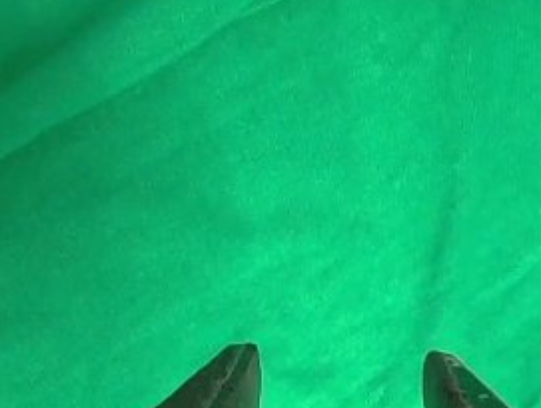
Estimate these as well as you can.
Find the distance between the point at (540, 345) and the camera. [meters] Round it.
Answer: About 0.26 m
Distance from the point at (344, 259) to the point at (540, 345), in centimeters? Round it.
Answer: About 9 cm
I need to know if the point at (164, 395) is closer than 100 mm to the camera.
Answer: No
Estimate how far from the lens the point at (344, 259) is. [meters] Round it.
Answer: About 0.22 m
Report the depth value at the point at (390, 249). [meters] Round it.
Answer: About 0.22 m
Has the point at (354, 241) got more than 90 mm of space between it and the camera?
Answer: Yes
